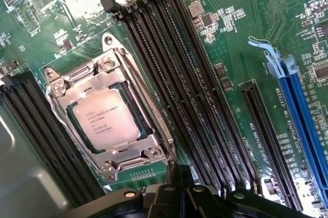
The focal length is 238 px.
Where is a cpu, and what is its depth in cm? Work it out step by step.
Pixel: (107, 123)
Opposite edges: (91, 95), (120, 144)
Size in the image = √((120 − 91)² + (144 − 95)²) = 57 px
Real size ≈ 4.1 cm
Distance from the camera = focal length × real size ÷ size in the image = 238 × 4.1 ÷ 57 = 17.1 cm
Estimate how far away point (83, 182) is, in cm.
20.5
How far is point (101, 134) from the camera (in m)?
0.17
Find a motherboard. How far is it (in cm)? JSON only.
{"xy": [233, 26], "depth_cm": 13.1}
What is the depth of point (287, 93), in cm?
12.5
